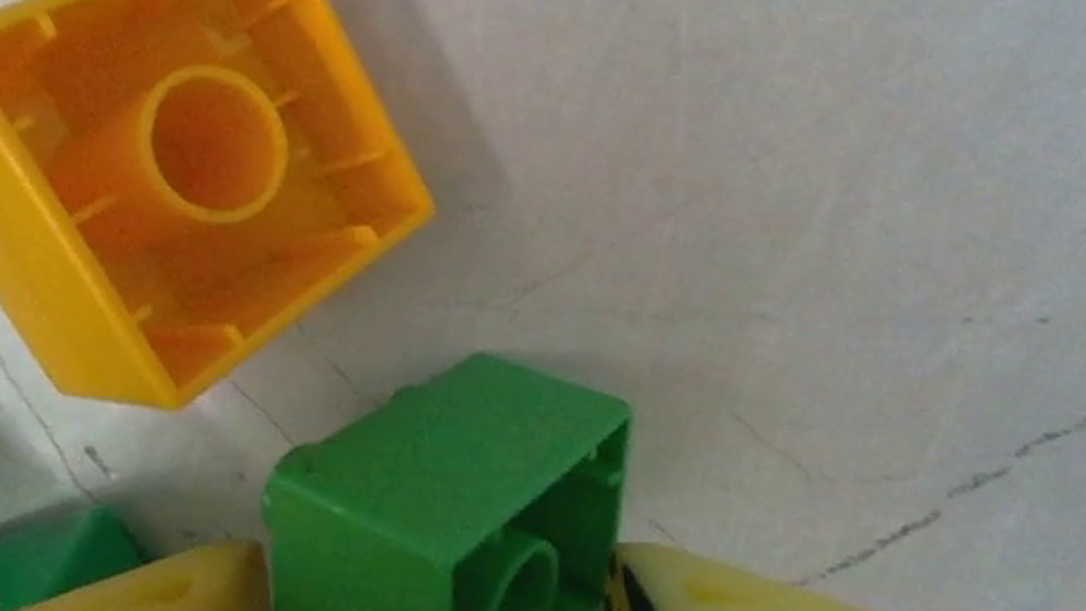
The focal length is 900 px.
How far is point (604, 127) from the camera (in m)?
0.090
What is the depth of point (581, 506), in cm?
8.6
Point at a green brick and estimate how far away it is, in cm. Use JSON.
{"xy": [417, 490], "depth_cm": 7.3}
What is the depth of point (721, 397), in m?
0.099
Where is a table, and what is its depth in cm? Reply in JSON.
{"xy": [801, 44], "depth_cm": 8.6}
